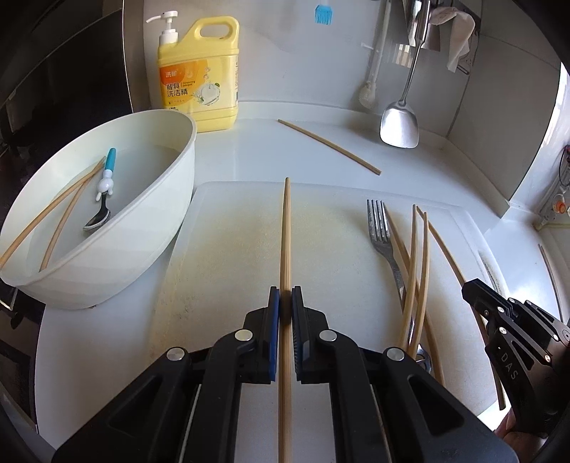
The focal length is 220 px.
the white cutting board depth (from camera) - 16.8cm
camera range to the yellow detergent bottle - 25.5cm
